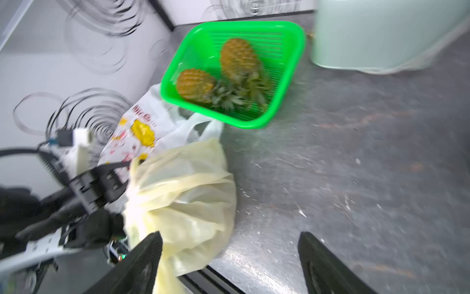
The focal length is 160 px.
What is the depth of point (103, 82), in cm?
63.1
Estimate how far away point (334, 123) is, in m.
0.371
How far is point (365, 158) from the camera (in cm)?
32.9
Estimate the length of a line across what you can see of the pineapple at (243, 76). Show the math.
True size ≈ 7.5 cm
Opposite edges: (233, 83), (261, 65)
Size in the image = √((261 - 233)² + (83 - 65)²) = 33 px
